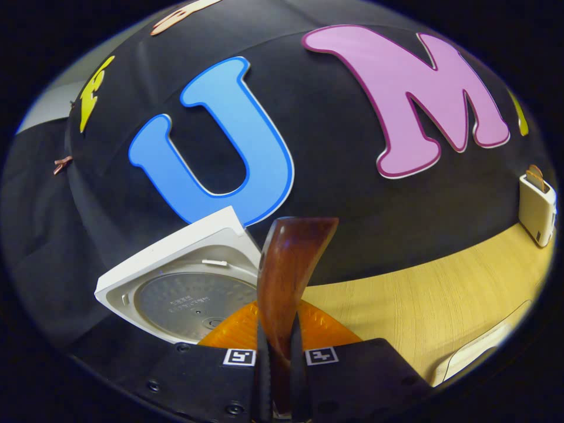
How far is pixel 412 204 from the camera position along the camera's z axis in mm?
262

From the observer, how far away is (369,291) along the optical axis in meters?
0.425

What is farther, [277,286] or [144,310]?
[144,310]

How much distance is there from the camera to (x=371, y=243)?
333mm

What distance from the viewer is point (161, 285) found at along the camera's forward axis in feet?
0.504

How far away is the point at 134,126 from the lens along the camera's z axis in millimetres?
264

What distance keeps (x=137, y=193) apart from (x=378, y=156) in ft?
1.639

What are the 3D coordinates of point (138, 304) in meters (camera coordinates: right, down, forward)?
(-0.176, 0.130, 0.154)

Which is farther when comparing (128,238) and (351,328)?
(128,238)

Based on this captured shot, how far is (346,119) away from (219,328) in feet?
0.891

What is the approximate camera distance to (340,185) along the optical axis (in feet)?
0.873

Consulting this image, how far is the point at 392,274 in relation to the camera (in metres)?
0.435

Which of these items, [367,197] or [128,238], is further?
[128,238]

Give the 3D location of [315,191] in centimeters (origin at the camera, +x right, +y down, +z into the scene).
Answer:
(5.0, -3.4, 28.1)

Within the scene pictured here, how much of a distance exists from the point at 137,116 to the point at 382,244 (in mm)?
578

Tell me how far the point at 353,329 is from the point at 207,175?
1.595 ft

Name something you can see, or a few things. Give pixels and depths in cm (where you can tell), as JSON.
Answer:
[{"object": "wooden table", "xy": [423, 294]}, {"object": "lid", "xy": [188, 288], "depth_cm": 16.5}, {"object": "white chopstick holder", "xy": [537, 208]}]

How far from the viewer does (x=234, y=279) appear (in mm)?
174
